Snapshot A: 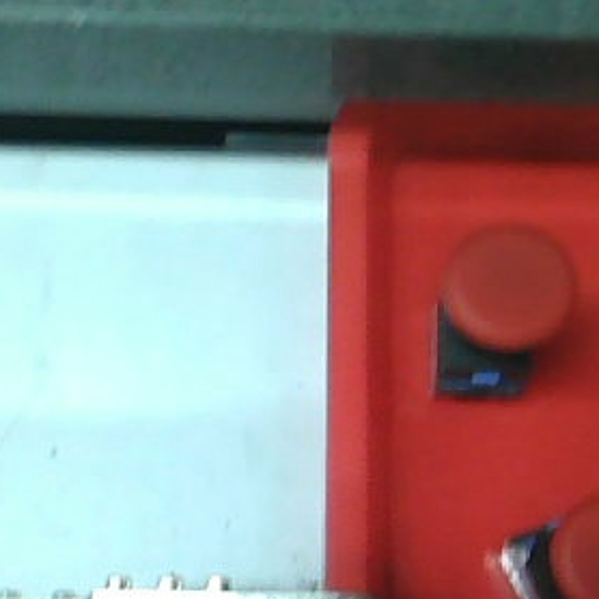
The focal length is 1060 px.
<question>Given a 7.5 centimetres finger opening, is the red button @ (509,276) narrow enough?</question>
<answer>yes</answer>
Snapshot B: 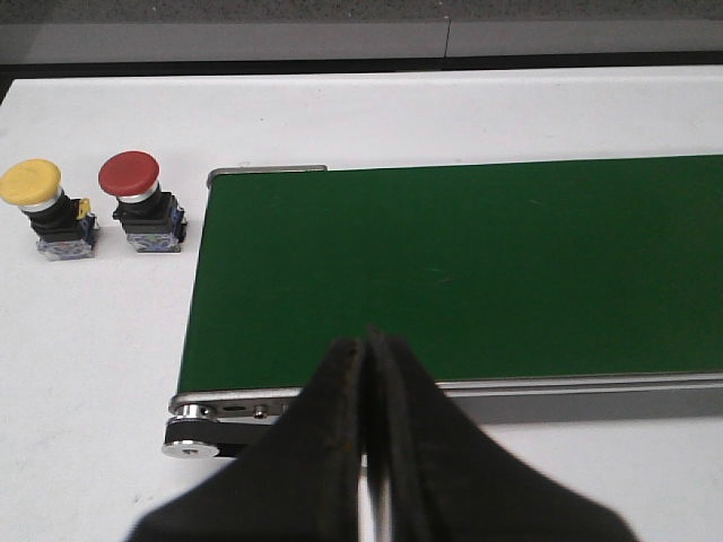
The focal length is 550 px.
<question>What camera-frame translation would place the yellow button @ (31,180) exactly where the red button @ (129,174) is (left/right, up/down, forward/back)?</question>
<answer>right by 6.2 centimetres, up by 0.5 centimetres, forward by 0.2 centimetres</answer>
